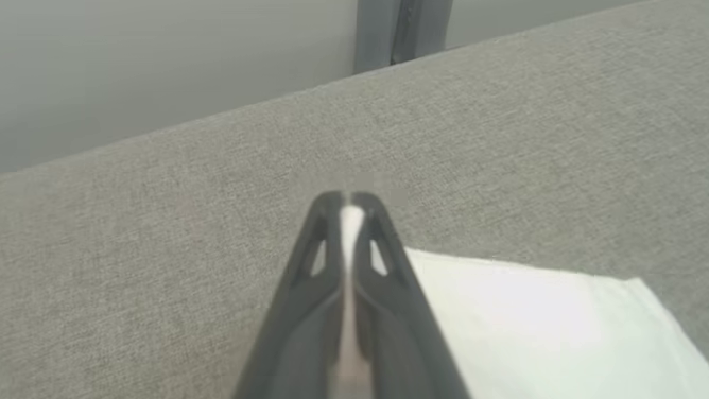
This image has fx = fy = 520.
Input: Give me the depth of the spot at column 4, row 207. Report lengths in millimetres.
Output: 185
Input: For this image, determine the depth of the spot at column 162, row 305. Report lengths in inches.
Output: 6.5
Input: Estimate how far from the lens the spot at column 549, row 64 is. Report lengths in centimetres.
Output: 25.4
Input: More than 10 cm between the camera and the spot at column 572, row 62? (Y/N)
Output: Y
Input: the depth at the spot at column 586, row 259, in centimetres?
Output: 18.7
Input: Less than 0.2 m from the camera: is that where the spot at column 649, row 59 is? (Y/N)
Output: N
